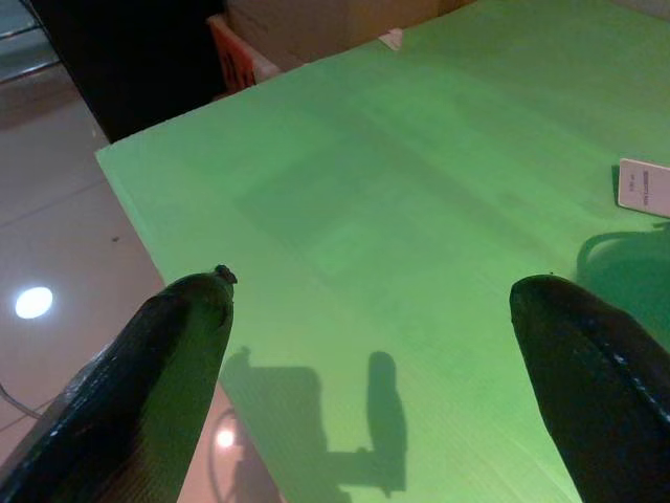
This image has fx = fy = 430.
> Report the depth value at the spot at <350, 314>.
approx. 28.3 cm
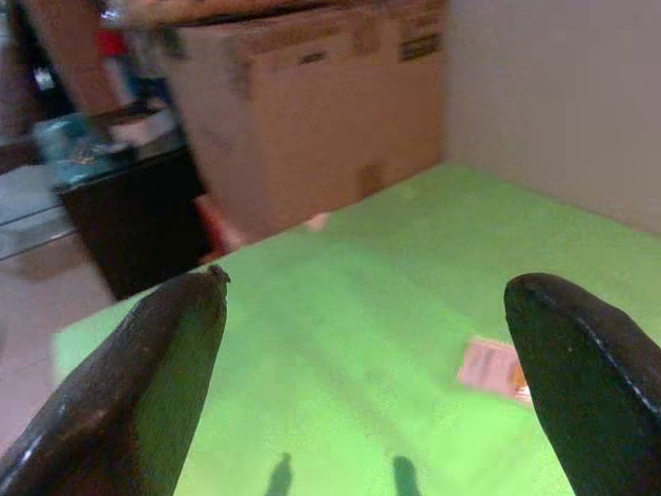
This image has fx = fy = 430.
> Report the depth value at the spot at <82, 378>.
approx. 6.2 cm
